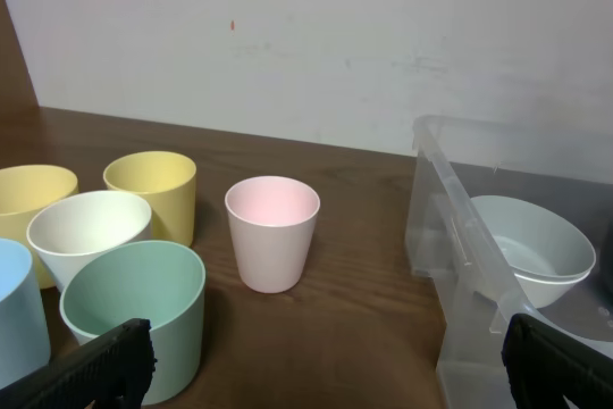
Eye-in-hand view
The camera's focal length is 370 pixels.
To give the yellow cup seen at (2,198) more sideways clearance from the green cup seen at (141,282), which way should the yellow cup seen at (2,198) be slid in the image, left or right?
left
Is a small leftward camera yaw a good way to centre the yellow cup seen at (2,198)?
yes
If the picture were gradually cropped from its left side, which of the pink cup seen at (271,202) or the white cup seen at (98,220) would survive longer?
the pink cup
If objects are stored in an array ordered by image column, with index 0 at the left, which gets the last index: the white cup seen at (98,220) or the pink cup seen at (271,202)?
the pink cup
